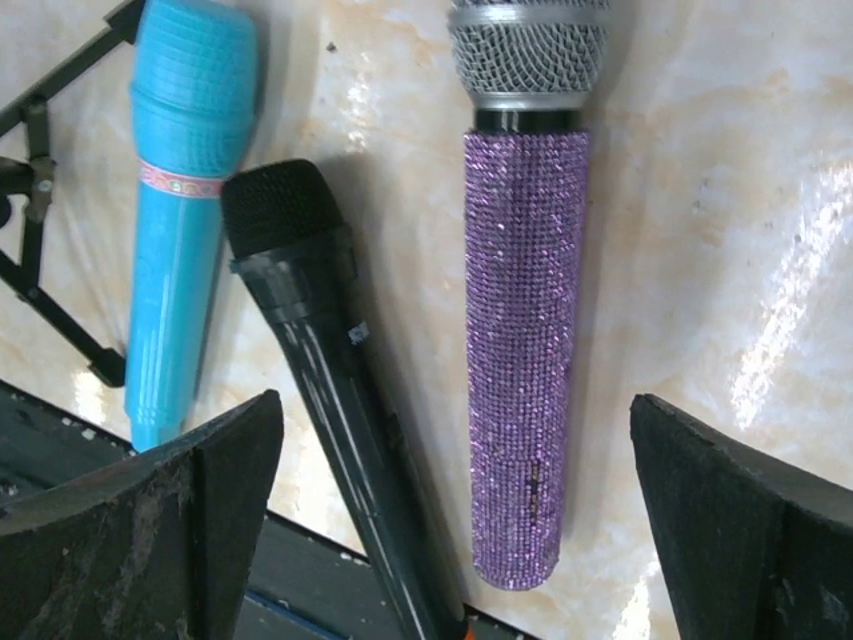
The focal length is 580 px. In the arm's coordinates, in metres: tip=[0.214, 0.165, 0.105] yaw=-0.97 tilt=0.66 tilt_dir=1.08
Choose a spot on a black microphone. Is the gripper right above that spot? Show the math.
Black microphone: at (288, 230)
Going straight down, the gripper lands at: (512, 341)
Offset right in the picture ≈ -0.086 m
Offset up in the picture ≈ 0.034 m
Picture right, in the arm's axes = (cos(yaw), sin(yaw)) = (cos(-0.97), sin(-0.97)) = (0.565, -0.825)
Picture up, in the arm's axes = (-sin(yaw), cos(yaw)) = (0.825, 0.565)
Move = offset right * picture right + offset up * picture up = -0.086 * (0.565, -0.825) + 0.034 * (0.825, 0.565) = (-0.021, 0.090) m
New position = tip + move = (0.214, 0.165) + (-0.021, 0.090) = (0.193, 0.255) m
Distance to move = sqrt((-0.021)^2 + 0.090^2) = 0.092 m
Lined up (within 0.02 m)? 0.092 >= 0.02, so no
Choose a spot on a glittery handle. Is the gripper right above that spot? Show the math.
Glittery handle: at (527, 170)
Going straight down, the gripper lands at: (512, 341)
Offset right in the picture ≈ 0.004 m
Offset up in the picture ≈ 0.058 m
Picture right, in the arm's axes = (cos(yaw), sin(yaw)) = (cos(-0.97), sin(-0.97)) = (0.565, -0.825)
Picture up, in the arm's axes = (-sin(yaw), cos(yaw)) = (0.825, 0.565)
Move = offset right * picture right + offset up * picture up = 0.004 * (0.565, -0.825) + 0.058 * (0.825, 0.565) = (0.050, 0.029) m
New position = tip + move = (0.214, 0.165) + (0.050, 0.029) = (0.264, 0.194) m
Distance to move = sqrt(0.050^2 + 0.029^2) = 0.058 m
Lined up (within 0.02 m)? 0.058 >= 0.02, so no
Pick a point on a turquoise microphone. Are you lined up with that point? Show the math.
Turquoise microphone: at (197, 50)
Going straight down, the gripper lands at: (512, 341)
Offset right in the picture ≈ -0.119 m
Offset up in the picture ≈ 0.097 m
Picture right, in the arm's axes = (cos(yaw), sin(yaw)) = (cos(-0.97), sin(-0.97)) = (0.565, -0.825)
Picture up, in the arm's axes = (-sin(yaw), cos(yaw)) = (0.825, 0.565)
Move = offset right * picture right + offset up * picture up = -0.119 * (0.565, -0.825) + 0.097 * (0.825, 0.565) = (0.013, 0.153) m
New position = tip + move = (0.214, 0.165) + (0.013, 0.153) = (0.227, 0.318) m
Distance to move = sqrt(0.013^2 + 0.153^2) = 0.154 m
Lined up (within 0.02 m)? 0.154 >= 0.02, so no
